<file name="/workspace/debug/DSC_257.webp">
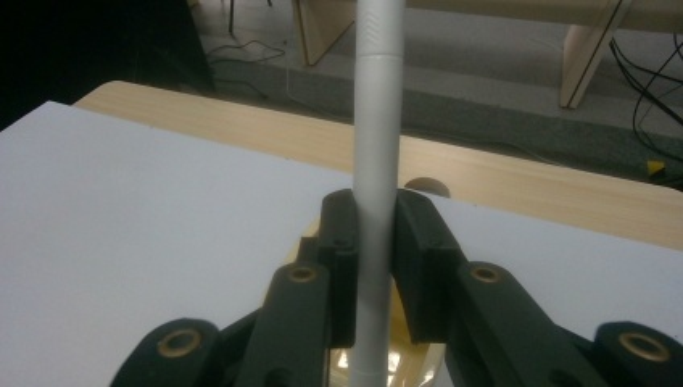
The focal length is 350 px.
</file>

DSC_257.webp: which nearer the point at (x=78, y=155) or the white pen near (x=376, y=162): The white pen near (x=376, y=162).
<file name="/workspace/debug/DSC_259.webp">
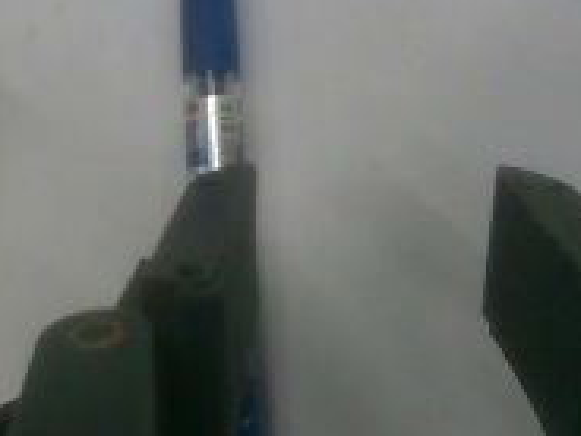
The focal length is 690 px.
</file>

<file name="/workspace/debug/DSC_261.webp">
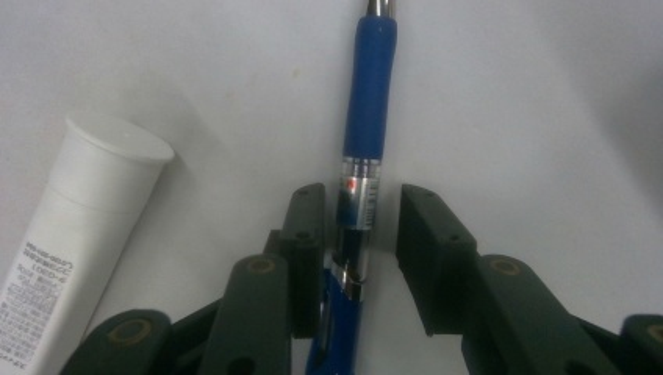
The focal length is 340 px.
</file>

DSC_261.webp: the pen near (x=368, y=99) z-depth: 9.5 cm.
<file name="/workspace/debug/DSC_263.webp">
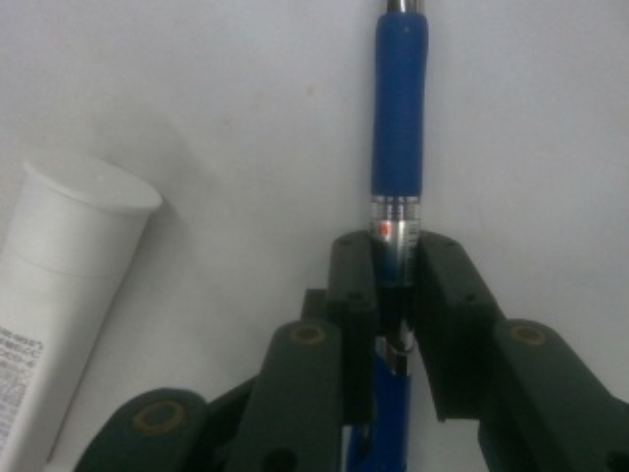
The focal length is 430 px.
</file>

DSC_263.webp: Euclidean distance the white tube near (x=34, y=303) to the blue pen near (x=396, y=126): 8.3 cm.
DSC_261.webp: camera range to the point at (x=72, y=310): 9.7 cm.
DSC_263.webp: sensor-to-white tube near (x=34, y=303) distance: 9.4 cm.
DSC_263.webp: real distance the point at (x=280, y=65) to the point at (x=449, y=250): 5.9 cm.
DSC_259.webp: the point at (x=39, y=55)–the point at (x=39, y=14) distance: 0.9 cm.
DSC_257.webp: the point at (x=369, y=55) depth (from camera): 8.5 cm.
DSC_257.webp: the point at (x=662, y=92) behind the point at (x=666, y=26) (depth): 31.4 cm.
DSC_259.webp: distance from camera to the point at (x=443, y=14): 13.9 cm.
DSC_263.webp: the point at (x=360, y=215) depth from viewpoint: 10.7 cm.
